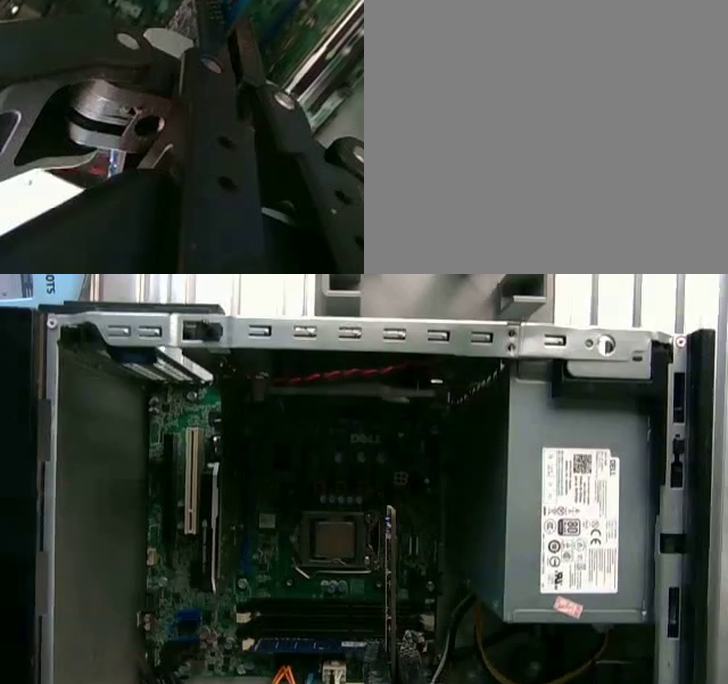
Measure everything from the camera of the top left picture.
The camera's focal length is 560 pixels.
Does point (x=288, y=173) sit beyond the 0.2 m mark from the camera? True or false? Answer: false
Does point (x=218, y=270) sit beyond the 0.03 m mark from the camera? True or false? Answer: true
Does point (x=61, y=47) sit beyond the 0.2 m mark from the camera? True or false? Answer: false
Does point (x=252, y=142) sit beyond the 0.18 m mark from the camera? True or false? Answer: false
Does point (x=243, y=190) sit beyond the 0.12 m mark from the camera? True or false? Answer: false
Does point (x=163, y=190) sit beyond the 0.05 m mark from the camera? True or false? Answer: true
